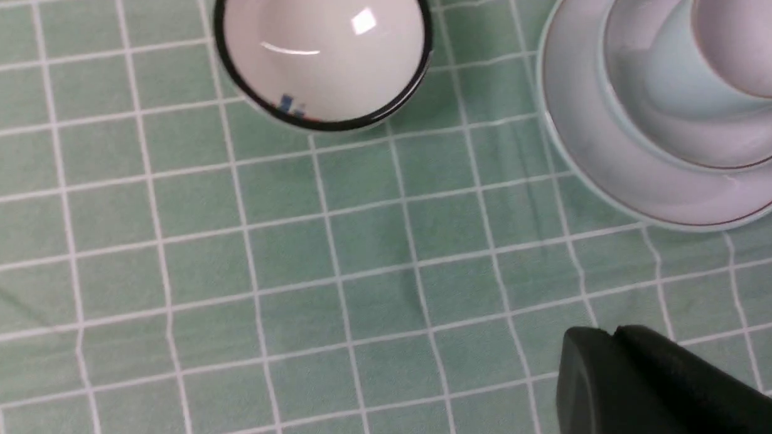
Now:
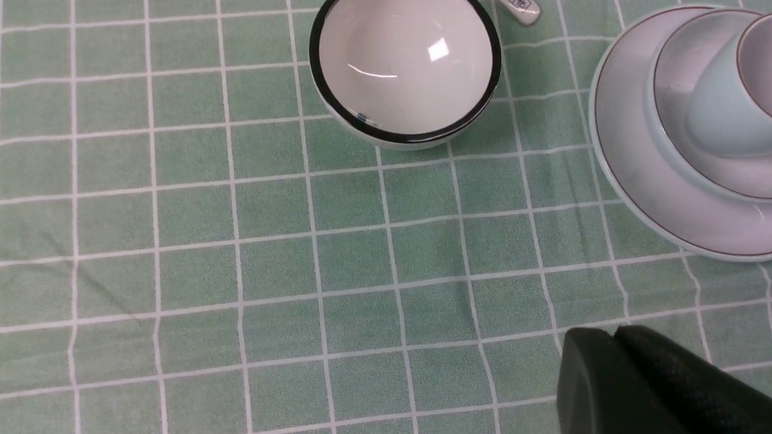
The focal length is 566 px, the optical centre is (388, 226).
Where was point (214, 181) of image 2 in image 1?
[129, 177]
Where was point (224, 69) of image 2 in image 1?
[128, 51]
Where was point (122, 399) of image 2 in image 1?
[49, 418]
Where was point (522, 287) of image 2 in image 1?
[473, 270]
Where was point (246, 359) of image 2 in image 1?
[180, 366]
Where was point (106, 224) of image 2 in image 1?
[14, 232]
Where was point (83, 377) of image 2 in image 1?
[4, 396]
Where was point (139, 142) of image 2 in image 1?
[41, 139]
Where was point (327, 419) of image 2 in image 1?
[271, 421]
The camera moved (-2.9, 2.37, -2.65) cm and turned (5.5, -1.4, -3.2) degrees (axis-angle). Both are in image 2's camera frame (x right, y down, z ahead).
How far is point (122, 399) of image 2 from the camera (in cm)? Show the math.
Match in image 1: (49, 418)
Lens distortion: small
With the camera's turn undone = (49, 418) rotated by (-5.5, 1.4, 3.2) degrees = (44, 458)
Shift in x = 44 - 122 = -78 px
Pixels from centre = 44 - 388 = -344 px
Depth = (focal length * move right - pixels from centre * move ahead) / shift = (566 * (-2.9) - (-344) * (-2.65)) / (-78) = (-1641.4 - 911.6) / (-78) = -2553 / (-78) = 32.7 cm
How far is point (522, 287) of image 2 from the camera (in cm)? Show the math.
Match in image 1: (473, 270)
Lens distortion: small
With the camera's turn undone = (473, 270) rotated by (-5.5, 1.4, 3.2) degrees = (484, 331)
Shift in y = 331 - 287 = 44 px
Pixels from centre = 331 - 226 = 105 px
Depth = (focal length * move down - pixels from centre * move ahead) / shift = (566 * 2.37 - 105 * (-2.65)) / 44 = (1341.42 - (-278.25)) / 44 = 1619.67 / 44 = 36.8 cm
